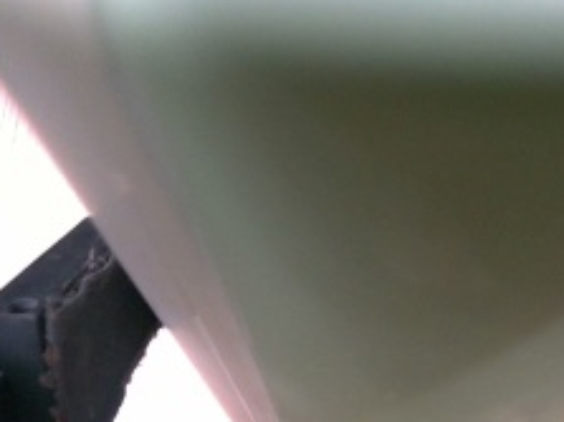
> camera to the spot at (31, 147) distance pls
In inches, please. Just the number.
10.6
> How far away from the viewer does the spot at (77, 218) sit? In inches, please. Just the number.
9.6
> What's the distance from my viewpoint to the spot at (6, 251)? In inches, please. Just the number.
9.3
> The spot at (6, 251) and the spot at (77, 218): distance? In inches, please. Just the number.
1.2
> How far off is the spot at (51, 233) from whoever took this picture? In inches, please. Just the number.
9.5
> From the spot at (31, 147), how far is the spot at (51, 233)? In inches, please. Just the number.
2.1
